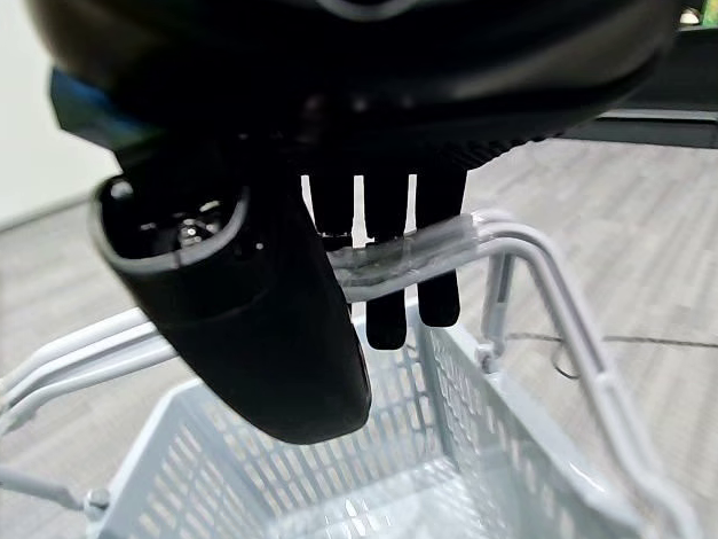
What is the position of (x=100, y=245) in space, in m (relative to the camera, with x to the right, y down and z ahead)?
(-0.040, -0.004, 0.054)

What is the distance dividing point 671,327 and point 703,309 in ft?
0.392

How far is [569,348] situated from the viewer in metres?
0.136

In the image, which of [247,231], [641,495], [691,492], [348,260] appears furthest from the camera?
[691,492]

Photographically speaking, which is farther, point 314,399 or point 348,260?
point 348,260

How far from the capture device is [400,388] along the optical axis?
36.6 centimetres

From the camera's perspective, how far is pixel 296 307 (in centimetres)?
6.2

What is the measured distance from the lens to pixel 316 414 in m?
0.079

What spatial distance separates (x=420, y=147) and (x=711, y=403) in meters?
0.987

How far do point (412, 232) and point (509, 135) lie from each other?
0.048 metres

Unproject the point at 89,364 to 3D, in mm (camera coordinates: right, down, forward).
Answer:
(-84, 30, 107)

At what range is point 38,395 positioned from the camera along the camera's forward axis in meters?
0.106

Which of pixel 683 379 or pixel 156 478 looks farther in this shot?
pixel 683 379

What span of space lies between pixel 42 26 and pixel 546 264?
0.427 feet

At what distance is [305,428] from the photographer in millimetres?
83

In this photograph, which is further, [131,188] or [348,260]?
[348,260]

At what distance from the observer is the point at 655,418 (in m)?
0.687

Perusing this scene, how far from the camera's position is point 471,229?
10.2 cm

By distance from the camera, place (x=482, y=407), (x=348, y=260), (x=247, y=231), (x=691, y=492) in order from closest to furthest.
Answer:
(x=247, y=231), (x=348, y=260), (x=482, y=407), (x=691, y=492)

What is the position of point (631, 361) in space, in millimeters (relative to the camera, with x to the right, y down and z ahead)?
(637, 216, 798)

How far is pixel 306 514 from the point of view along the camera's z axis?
38.5 centimetres

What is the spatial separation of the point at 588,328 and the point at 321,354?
0.116 m

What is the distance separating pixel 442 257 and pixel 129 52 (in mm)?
81
